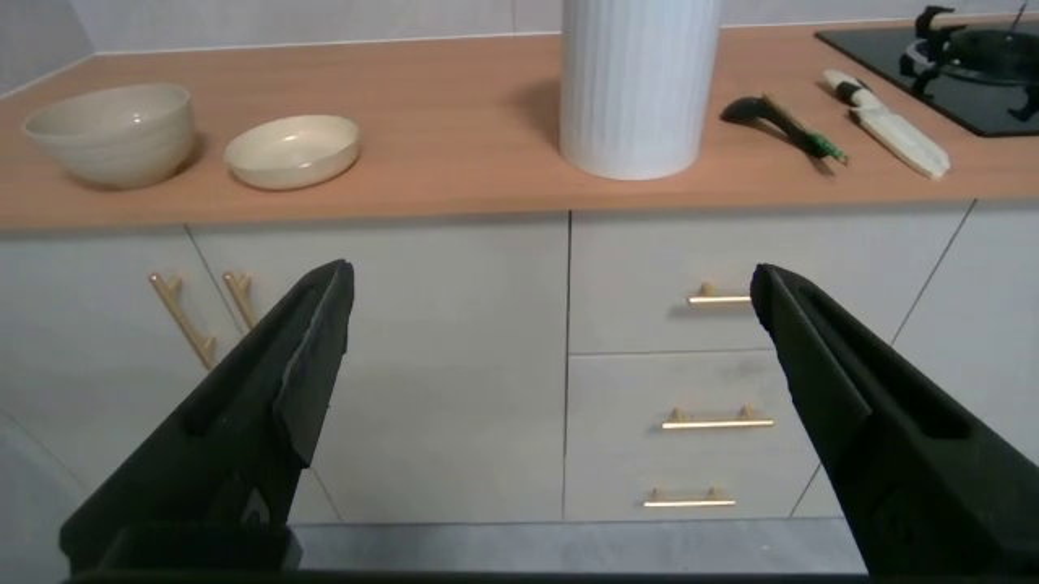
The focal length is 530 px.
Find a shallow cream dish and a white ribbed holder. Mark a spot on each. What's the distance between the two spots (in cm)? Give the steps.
Shallow cream dish: at (293, 150), depth ~ 56.2 cm
White ribbed holder: at (638, 81), depth ~ 43.3 cm
Offset in the image plane ~ 34.0 cm
Depth offset = 56.2 - 43.3 = 12.9 cm
Total distance = sqrt(offset in the image plane**2 + depth offset**2) = sqrt(34.0**2 + 12.9**2) = 36.4 cm
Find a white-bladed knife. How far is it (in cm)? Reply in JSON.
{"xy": [885, 124], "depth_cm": 54.9}
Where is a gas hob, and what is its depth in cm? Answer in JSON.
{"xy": [952, 59], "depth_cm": 68.3}
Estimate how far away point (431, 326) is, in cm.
60.1
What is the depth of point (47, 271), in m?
0.56
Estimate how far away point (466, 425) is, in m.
0.73
